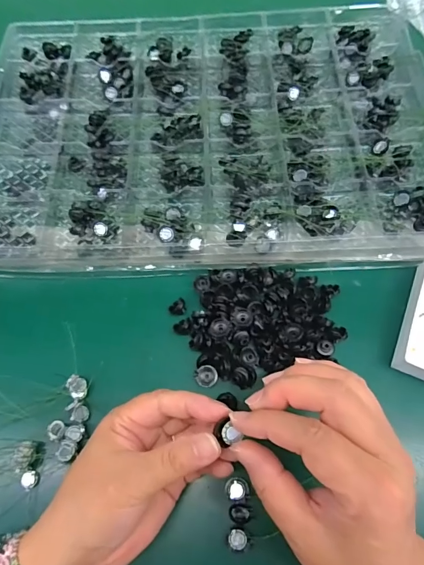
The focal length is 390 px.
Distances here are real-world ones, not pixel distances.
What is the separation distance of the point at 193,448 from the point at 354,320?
18.9cm

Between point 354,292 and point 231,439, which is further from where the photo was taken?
point 354,292

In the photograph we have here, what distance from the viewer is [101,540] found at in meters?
0.194

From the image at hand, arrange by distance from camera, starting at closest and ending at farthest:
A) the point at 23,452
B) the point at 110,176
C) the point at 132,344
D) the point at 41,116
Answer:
the point at 23,452 < the point at 132,344 < the point at 110,176 < the point at 41,116

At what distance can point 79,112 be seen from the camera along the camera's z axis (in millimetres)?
415

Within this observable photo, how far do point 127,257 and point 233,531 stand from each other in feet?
0.771

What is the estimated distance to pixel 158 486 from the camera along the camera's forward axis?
0.195 m

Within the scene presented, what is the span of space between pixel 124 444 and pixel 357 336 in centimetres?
20.4

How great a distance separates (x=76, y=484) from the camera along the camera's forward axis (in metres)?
0.204

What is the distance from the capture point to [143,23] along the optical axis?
0.450m

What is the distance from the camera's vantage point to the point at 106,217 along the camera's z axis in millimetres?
348

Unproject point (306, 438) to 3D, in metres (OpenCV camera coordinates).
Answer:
(0.043, 0.072, 0.174)

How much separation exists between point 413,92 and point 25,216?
396 mm

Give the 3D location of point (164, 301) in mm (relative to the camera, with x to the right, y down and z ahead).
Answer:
(-41, 18, 335)

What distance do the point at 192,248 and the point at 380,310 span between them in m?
0.169

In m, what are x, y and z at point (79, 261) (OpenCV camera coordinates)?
(-0.119, -0.017, 0.348)

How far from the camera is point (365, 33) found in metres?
0.440

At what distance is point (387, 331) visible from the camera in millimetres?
322

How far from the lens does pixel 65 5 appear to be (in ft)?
1.856

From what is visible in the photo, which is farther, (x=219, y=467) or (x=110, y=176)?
(x=110, y=176)

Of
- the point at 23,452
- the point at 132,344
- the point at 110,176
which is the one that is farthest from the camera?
the point at 110,176

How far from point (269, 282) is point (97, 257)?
0.509ft

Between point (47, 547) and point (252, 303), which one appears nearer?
point (47, 547)
